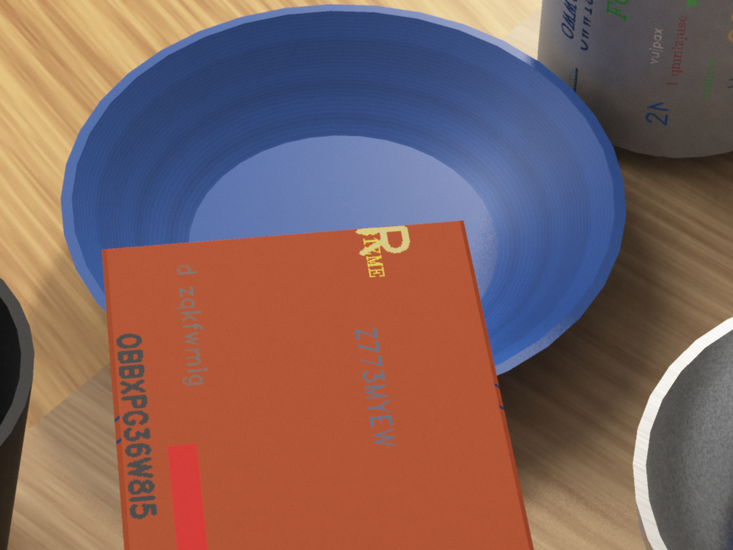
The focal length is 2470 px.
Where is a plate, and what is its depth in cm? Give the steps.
Position in the image: (358, 155)
Endpoints: (78, 132), (625, 220)
Size in pixels = √((625 − 78)² + (220 − 132)²) = 554 px
Real size ≈ 15.2 cm
Distance = focal length × real size / size in pixels = 2470 × 15.2 / 554 = 67.8 cm
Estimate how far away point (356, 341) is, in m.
0.381
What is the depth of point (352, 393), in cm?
37.4
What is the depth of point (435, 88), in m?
0.712
